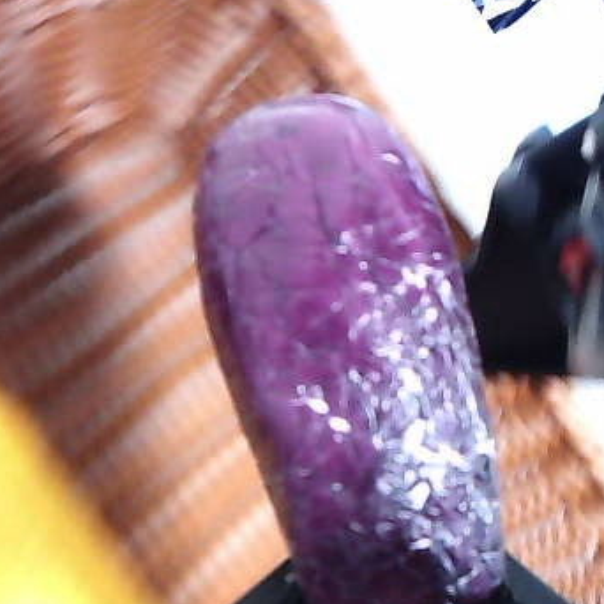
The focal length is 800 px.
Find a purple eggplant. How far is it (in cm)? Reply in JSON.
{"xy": [334, 290], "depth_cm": 9.6}
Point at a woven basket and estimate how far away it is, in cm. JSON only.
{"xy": [0, 230], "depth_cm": 23.4}
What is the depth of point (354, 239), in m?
0.096
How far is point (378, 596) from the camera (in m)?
0.106
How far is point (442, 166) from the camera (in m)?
0.240
